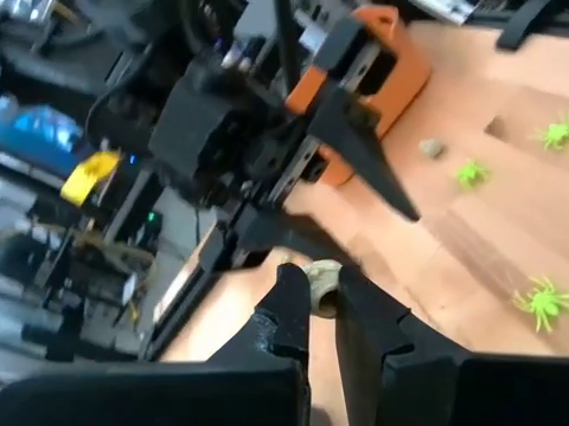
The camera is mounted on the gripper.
Comparing the spot at (x=554, y=339) and the pale tan trinket seen at (x=323, y=282), the smaller distance from the camera belongs to the pale tan trinket seen at (x=323, y=282).
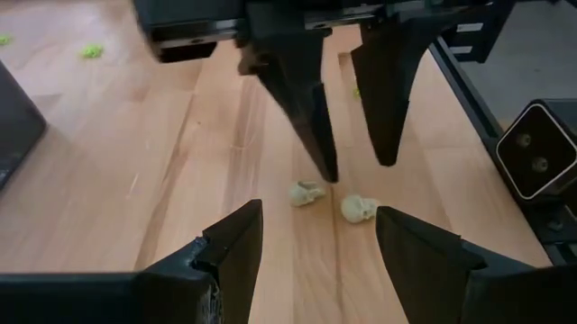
Comparing the pale tan skull-shaped trinkets seen at (x=306, y=193) and the spot at (x=24, y=48), the smaller distance from the camera belongs to the pale tan skull-shaped trinkets seen at (x=306, y=193).
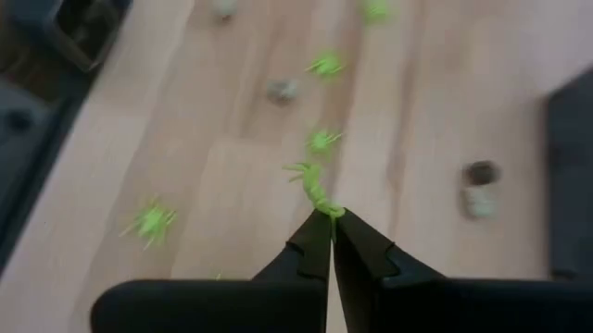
Comparing the spot at (x=397, y=31) and the spot at (x=58, y=108), the smaller distance from the camera belongs to the spot at (x=58, y=108).
